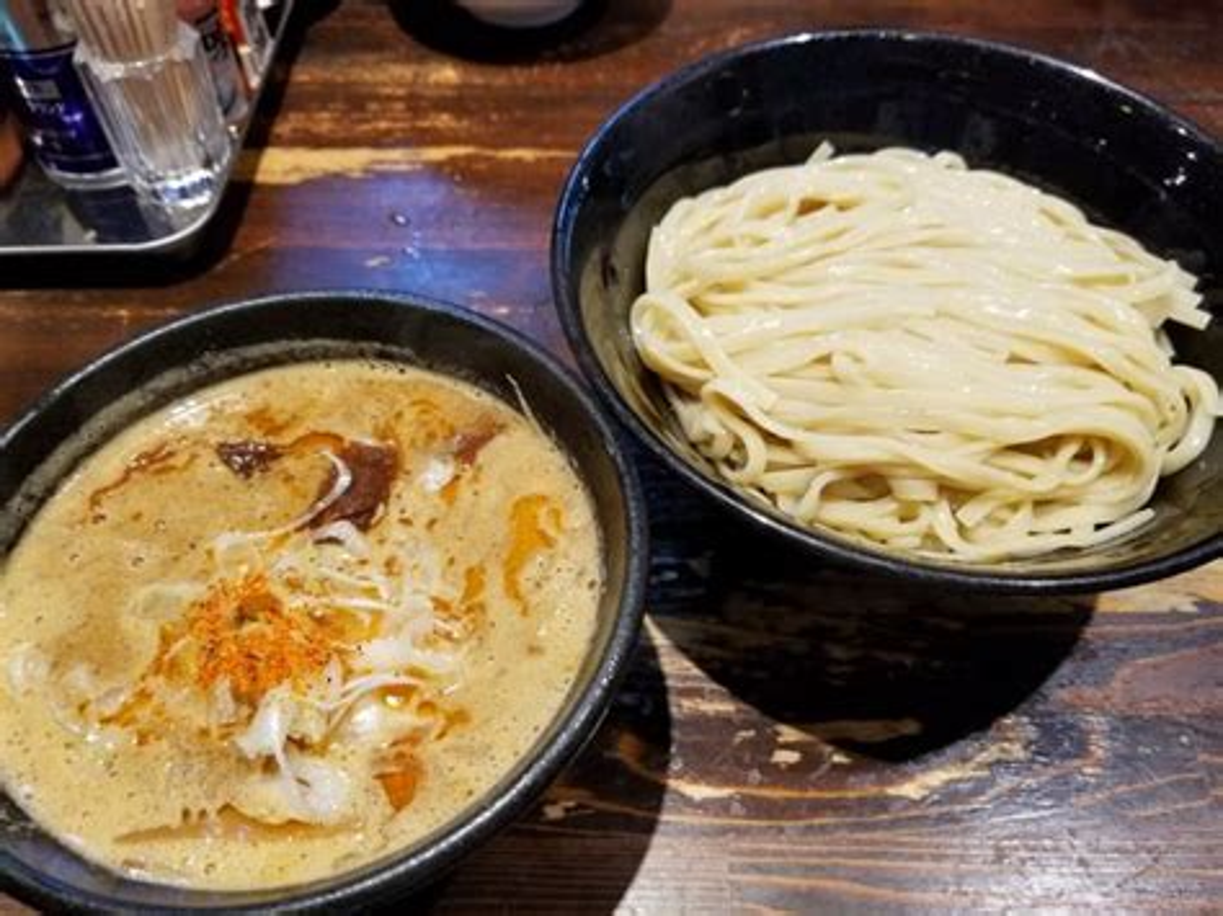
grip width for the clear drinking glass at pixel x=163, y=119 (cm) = 4.9
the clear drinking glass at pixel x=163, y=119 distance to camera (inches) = 29.0
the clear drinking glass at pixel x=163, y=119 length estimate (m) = 0.085
